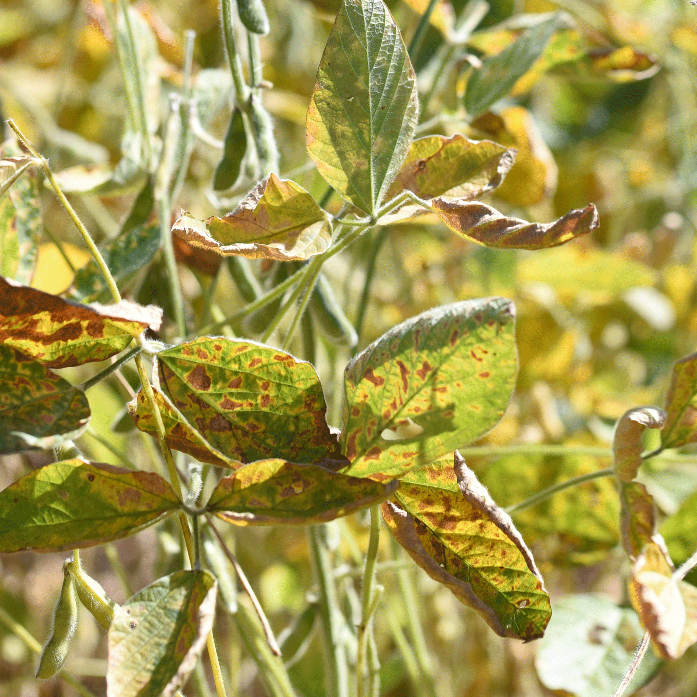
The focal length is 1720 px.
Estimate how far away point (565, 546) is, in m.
0.773
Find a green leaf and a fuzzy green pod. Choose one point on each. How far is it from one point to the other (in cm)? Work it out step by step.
Green leaf: at (361, 102), depth ≈ 58.1 cm
Fuzzy green pod: at (60, 629), depth ≈ 57.8 cm
Difference in the image plane ≈ 20.4 cm
Depth difference = 58.1 - 57.8 = 0.3 cm
Total distance = √(difference in the image plane² + depth difference²) = √(20.4² + 0.3²) = 20.4 cm
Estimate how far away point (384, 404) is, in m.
0.569
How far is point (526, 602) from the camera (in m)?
0.581
